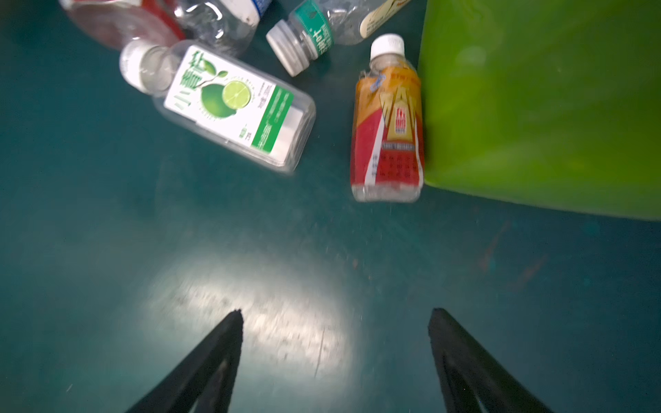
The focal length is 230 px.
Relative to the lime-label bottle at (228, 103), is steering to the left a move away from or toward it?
toward
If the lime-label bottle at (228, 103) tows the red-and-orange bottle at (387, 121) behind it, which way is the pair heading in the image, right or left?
left
